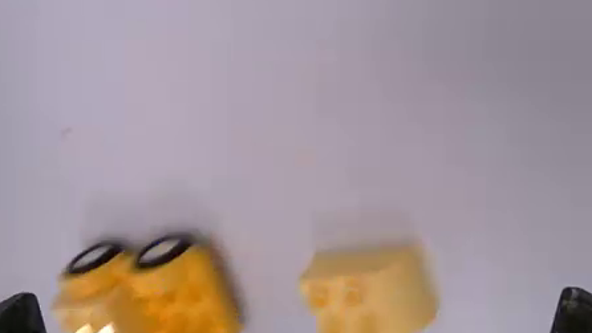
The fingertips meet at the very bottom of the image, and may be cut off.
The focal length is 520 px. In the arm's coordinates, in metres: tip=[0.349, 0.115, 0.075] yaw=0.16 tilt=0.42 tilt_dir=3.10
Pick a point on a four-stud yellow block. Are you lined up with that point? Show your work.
Four-stud yellow block: pixel (369, 296)
Where the gripper would land: (420, 125)
Gap right in the picture ~ -0.010 m
Gap up in the picture ~ -0.064 m
Picture right, in the arm's axes = (cos(yaw), sin(yaw)) = (cos(0.16), sin(0.16)) = (0.987, 0.159)
Picture up, in the arm's axes = (-sin(yaw), cos(yaw)) = (-0.159, 0.987)
Move = gap right * picture right + gap up * picture up = -0.010 * (0.987, 0.159) + (-0.064) * (-0.159, 0.987) = (0.000, -0.065) m
Goal = tip + move = (0.349, 0.115) + (0.000, -0.065) = (0.349, 0.050) m
Distance to move = sqrt(0.000**2 + (-0.065)**2) = 0.065 m
Lined up (within 0.02 m)? 0.065 >= 0.02, so no
